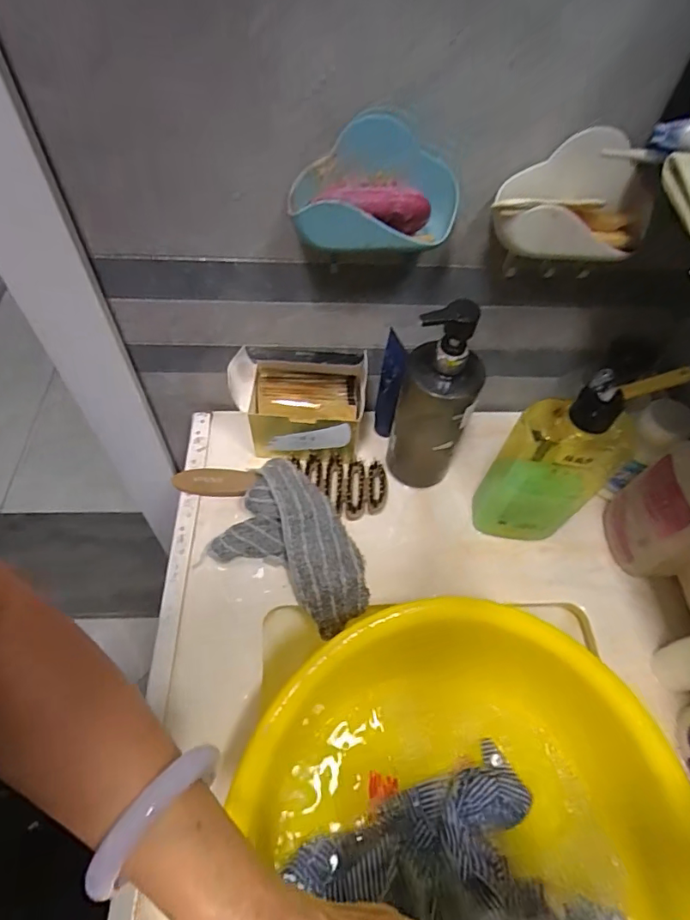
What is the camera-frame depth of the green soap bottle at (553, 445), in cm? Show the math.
Edge pixels: (614, 375), (482, 533)
Actual size across the line of sight ≈ 17.3 cm
Size in the image = √((614 − 482)² + (533 − 375)²) = 206 px
Focal length ≈ 500 px
Depth = focal length × actual size ÷ size in the image = 500 × 17.3 ÷ 206 = 42.0 cm
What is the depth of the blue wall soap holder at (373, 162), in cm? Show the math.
Edge pixels: (287, 196), (459, 195)
Actual size across the line of sight ≈ 12.0 cm
Size in the image = √((459 − 287)² + (196 − 195)²) = 172 px
Depth = focal length × actual size ÷ size in the image = 500 × 12.0 ÷ 172 = 34.9 cm
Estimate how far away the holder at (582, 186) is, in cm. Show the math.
Edge pixels: (493, 200), (654, 199)
Actual size across the line of sight ≈ 11.5 cm
Size in the image = √((654 − 493)² + (200 − 199)²) = 161 px
Depth = focal length × actual size ÷ size in the image = 500 × 11.5 ÷ 161 = 35.7 cm
